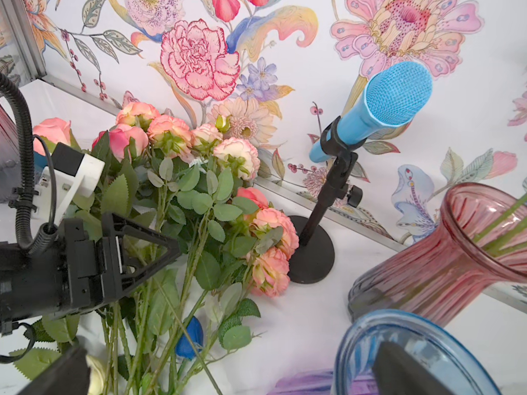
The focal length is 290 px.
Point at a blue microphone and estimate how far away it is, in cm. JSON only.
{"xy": [396, 93], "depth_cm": 23.9}
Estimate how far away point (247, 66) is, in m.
0.461
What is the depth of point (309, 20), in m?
0.382
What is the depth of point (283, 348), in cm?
37.7
